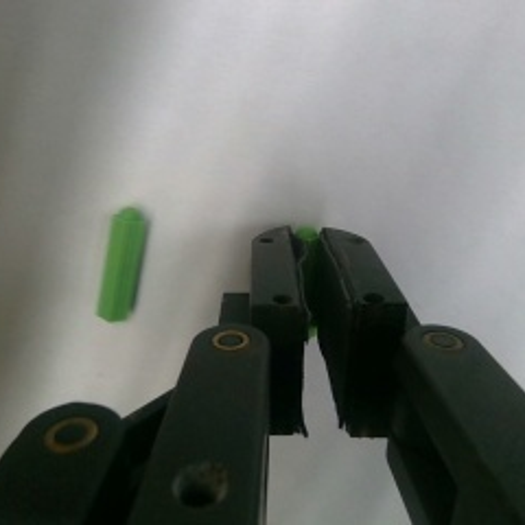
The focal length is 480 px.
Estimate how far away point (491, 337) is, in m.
0.12
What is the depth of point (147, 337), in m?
0.12
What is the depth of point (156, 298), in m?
0.11
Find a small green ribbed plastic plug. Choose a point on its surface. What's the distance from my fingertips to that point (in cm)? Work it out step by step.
Where the fingertips would meet: at (300, 271), depth ≈ 11.2 cm
Small green ribbed plastic plug: at (127, 224), depth ≈ 10.5 cm
Forward = object depth - fingertip depth = 10.5 - 11.2 = -0.7 cm
Right of the fingertips ≈ -3.9 cm
Down from the fingertips ≈ -1.1 cm
Distance = √(forward² + right² + down²) = √((-0.7)² + (-3.9)² + (-1.1)²) = 4.1 cm
